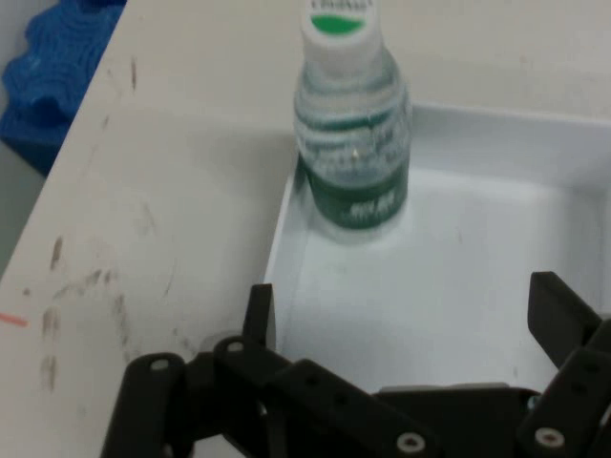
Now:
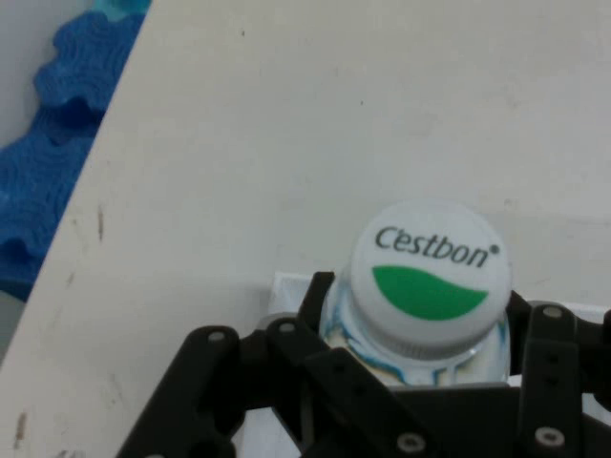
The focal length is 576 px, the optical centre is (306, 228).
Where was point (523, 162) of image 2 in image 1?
[543, 26]
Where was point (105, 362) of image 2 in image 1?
[138, 194]
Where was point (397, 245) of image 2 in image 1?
moved
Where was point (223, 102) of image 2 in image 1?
out of view
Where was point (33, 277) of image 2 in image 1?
[63, 139]
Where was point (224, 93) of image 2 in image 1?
out of view
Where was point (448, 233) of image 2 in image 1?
out of view
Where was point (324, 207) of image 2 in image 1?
hidden
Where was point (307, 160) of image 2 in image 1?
hidden
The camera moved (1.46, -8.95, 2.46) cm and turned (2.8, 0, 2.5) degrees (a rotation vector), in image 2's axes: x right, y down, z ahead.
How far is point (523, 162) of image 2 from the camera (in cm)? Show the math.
In image 1: (543, 26)
Lens distortion: small
Without the rotation = (543, 26) rotated by (-2.8, 0, -2.5) degrees = (531, 47)
Shift in y = 47 - 162 = -115 px
Pixels from centre = 47 - 228 = -181 px
Depth = (focal length * move down - pixels from centre * move ahead) / shift = (576 * (-8.95) - (-181) * 2.46) / (-115) = (-5155.2 - (-445.26)) / (-115) = -4709.94 / (-115) = 41.0 cm
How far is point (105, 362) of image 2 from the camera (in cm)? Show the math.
In image 1: (138, 194)
Lens distortion: small
Without the rotation = (138, 194) rotated by (-2.8, 0, -2.5) degrees = (138, 230)
Shift in y = 230 - 362 = -132 px
Pixels from centre = 230 - 228 = 2 px
Depth = (focal length * move down - pixels from centre * move ahead) / shift = (576 * (-8.95) - 2 * 2.46) / (-132) = (-5155.2 - 4.92) / (-132) = -5160.12 / (-132) = 39.1 cm
